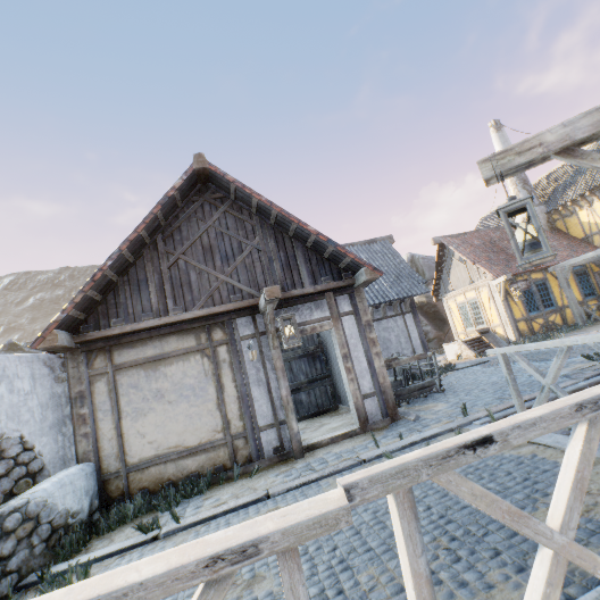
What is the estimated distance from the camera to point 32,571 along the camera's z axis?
16.3ft

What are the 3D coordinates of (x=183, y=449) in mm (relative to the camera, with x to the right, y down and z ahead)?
(-2075, 2678, 6926)

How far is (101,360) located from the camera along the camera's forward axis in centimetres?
700

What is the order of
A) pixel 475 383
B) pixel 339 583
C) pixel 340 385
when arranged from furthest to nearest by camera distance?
pixel 340 385, pixel 475 383, pixel 339 583

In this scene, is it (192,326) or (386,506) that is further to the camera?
(192,326)

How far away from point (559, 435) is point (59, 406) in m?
7.82

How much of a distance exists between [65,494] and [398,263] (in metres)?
12.5

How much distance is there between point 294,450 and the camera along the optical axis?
692 centimetres

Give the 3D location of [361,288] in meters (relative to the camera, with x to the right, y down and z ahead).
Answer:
(1.42, -0.28, 8.13)

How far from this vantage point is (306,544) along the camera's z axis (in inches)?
145

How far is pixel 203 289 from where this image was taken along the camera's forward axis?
7.30 metres

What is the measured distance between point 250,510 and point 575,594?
382 centimetres

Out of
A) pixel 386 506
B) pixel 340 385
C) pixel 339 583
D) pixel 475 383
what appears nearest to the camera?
pixel 339 583

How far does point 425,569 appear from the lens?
1.42 meters

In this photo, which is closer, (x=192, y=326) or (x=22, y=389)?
(x=22, y=389)

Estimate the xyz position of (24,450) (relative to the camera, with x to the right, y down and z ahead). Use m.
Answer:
(-4.08, 2.22, 5.89)

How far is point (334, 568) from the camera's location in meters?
3.14

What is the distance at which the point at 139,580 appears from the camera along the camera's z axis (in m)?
1.27

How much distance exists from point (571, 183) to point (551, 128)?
19.7m

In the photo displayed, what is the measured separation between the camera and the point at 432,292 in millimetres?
19220

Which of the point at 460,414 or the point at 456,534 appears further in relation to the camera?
the point at 460,414

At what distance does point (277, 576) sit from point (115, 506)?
4.03 metres

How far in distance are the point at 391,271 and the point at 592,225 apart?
11.0m
